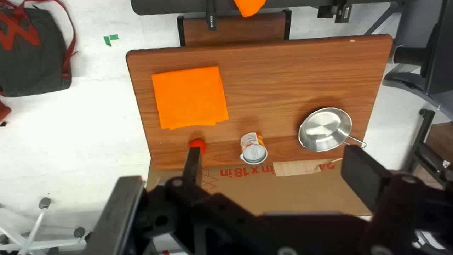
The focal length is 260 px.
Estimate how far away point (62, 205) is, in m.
1.847
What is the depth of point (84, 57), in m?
1.271
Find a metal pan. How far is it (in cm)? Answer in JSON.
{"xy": [324, 129], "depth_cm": 66.1}
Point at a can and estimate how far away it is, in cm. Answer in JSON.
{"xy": [254, 149], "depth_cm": 63.1}
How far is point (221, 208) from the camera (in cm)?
9.0
